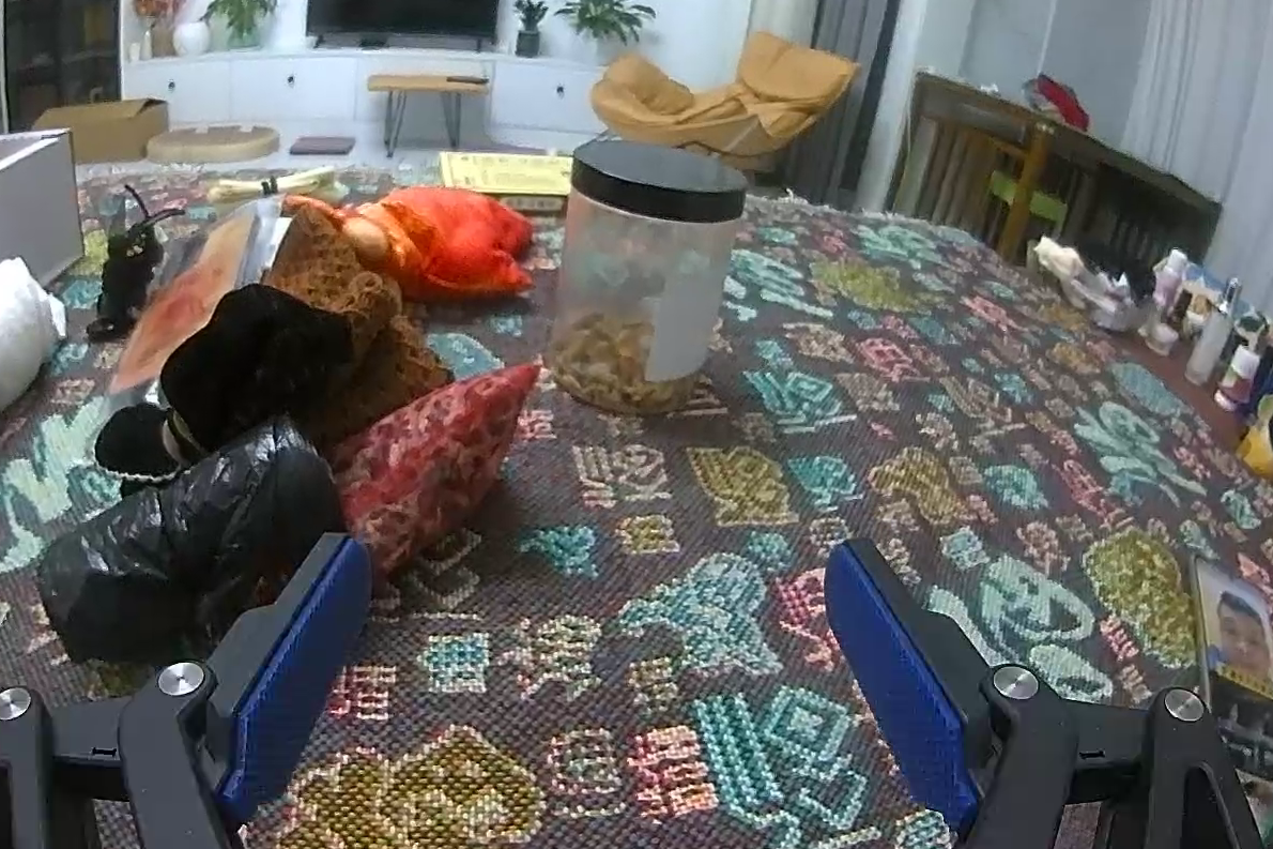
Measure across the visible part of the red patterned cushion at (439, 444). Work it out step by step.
Actual span ≈ 4.2 cm
Opposite edges: (413, 402), (477, 503)
Span in the image = √((477 − 413)² + (503 − 402)²) = 120 px
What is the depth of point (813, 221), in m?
0.698
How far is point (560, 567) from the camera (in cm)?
24.2
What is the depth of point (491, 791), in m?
0.161
